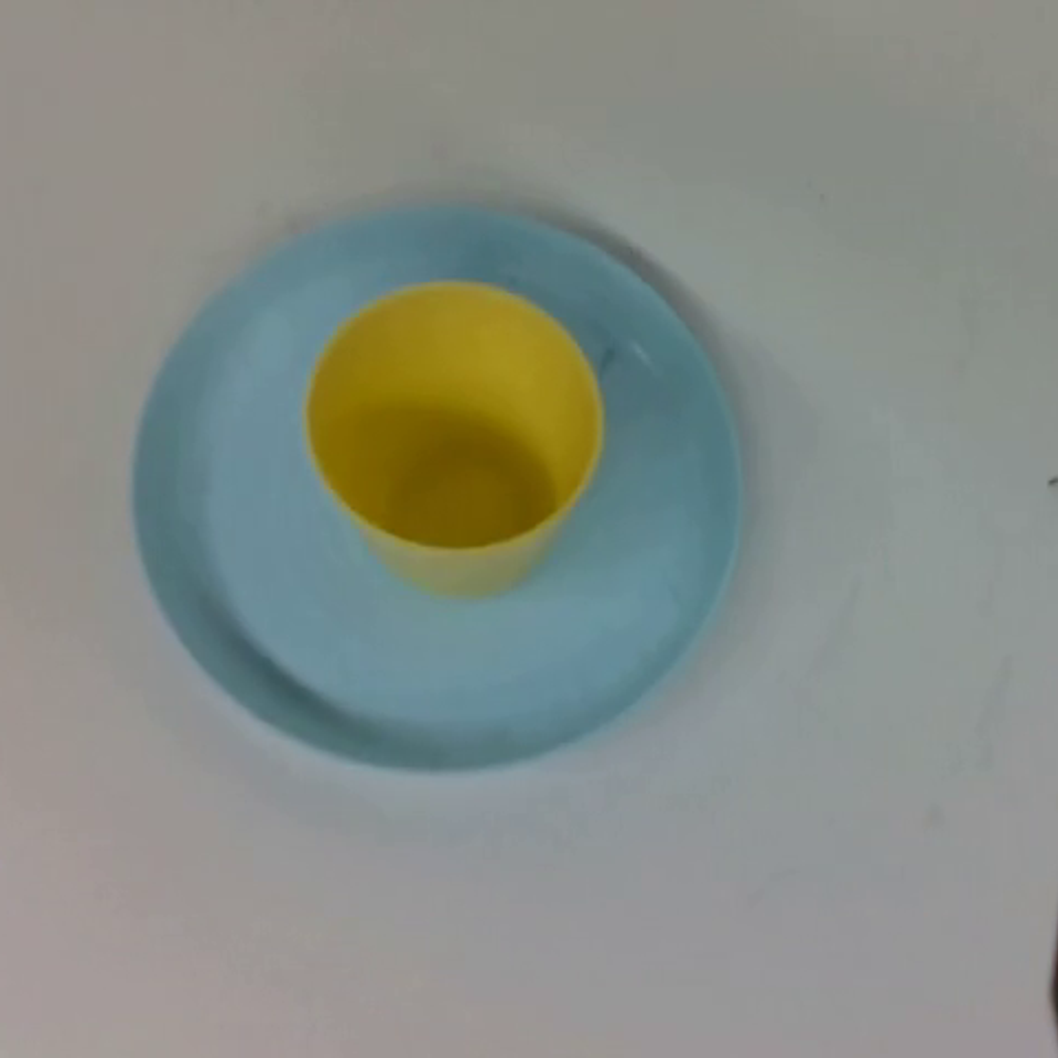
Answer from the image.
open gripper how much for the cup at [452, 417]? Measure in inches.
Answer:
3.7 inches
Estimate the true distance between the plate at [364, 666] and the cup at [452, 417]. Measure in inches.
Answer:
3.4 inches
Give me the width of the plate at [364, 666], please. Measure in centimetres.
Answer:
19.8 centimetres
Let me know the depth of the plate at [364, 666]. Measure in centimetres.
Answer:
42.3 centimetres
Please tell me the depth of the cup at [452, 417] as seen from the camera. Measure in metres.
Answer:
0.436 metres
